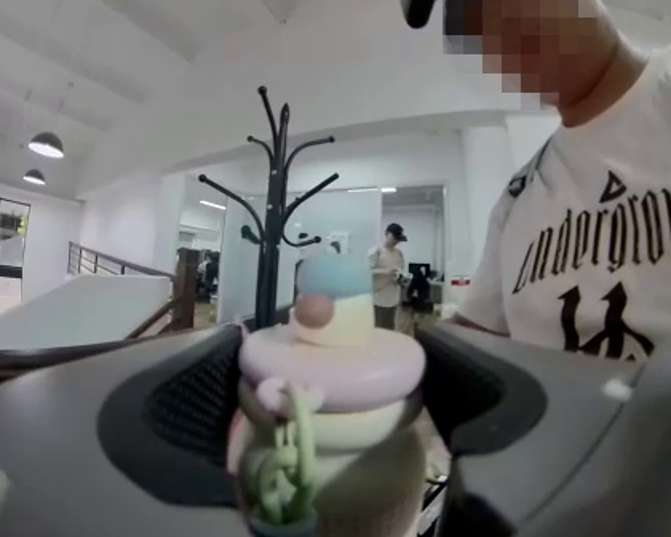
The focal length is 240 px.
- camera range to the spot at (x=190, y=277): 2.24 m.
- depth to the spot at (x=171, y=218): 2.78 m.
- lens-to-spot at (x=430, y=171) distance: 3.01 m.
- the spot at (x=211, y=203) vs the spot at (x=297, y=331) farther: The spot at (x=211, y=203).
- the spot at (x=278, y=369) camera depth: 0.07 m.
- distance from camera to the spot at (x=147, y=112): 2.33 m.
